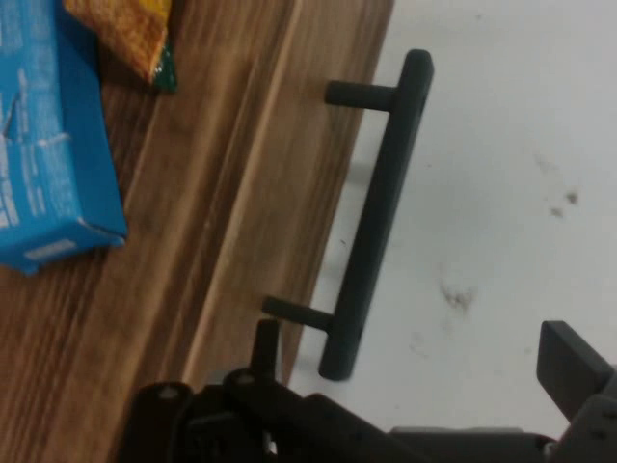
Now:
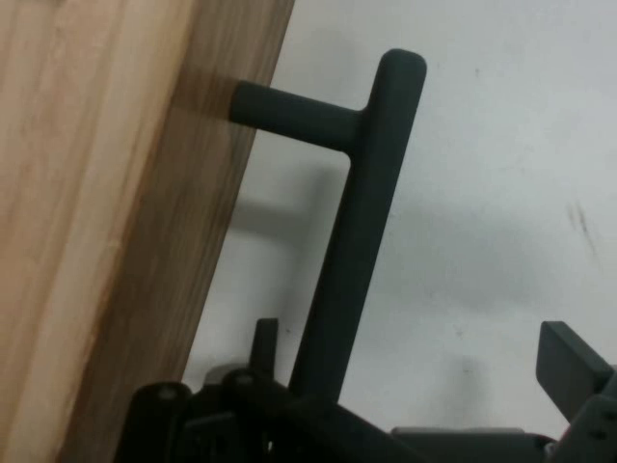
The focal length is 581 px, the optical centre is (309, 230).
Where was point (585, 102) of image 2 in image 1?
out of view
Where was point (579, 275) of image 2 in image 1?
out of view
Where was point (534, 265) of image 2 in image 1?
out of view
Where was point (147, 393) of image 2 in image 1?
on the gripper
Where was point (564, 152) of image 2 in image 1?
out of view
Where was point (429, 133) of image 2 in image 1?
out of view
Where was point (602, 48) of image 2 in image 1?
out of view
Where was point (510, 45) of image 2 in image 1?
out of view
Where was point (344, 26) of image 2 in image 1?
out of view
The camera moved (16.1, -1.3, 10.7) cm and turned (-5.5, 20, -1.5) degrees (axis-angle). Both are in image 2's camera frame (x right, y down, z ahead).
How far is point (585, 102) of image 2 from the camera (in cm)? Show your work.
Same point in image 1: out of view, so can't triangulate
Estimated depth: about 25.4 cm
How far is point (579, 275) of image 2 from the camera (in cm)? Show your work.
Same point in image 1: out of view, so can't triangulate
Estimated depth: about 24.5 cm
